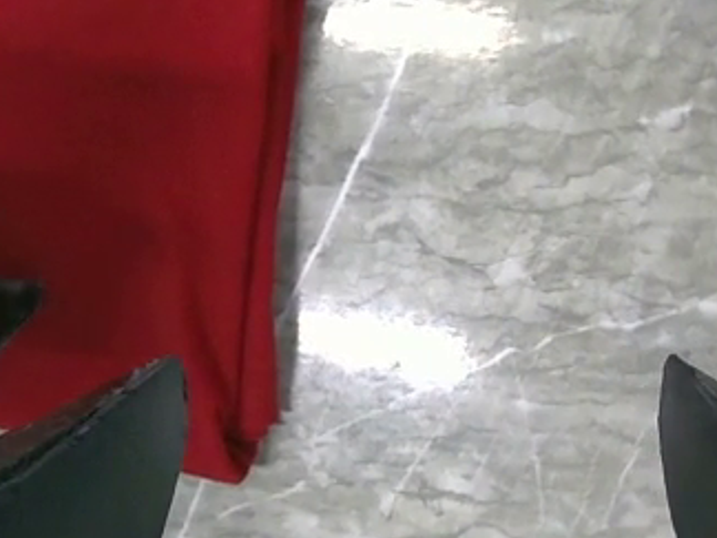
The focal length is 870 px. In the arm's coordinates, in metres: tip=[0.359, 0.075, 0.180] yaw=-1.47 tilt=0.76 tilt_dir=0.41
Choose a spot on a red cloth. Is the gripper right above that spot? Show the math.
Red cloth: pixel (49, 80)
Where the gripper would land: (571, 252)
Error right in the picture ≈ -0.203 m
Error up in the picture ≈ 0.062 m
Picture right, in the arm's axes = (cos(yaw), sin(yaw)) = (cos(-1.47), sin(-1.47)) = (0.101, -0.995)
Picture up, in the arm's axes = (-sin(yaw), cos(yaw)) = (0.995, 0.101)
Move = error right · picture right + error up · picture up = -0.203 · (0.101, -0.995) + 0.062 · (0.995, 0.101) = (0.041, 0.208) m
New position = tip + move = (0.359, 0.075) + (0.041, 0.208) = (0.400, 0.283) m
Length of the move = √(0.041² + 0.208²) = 0.212 m
Lined up (within 0.02 m)? 0.212 ≥ 0.02, so no
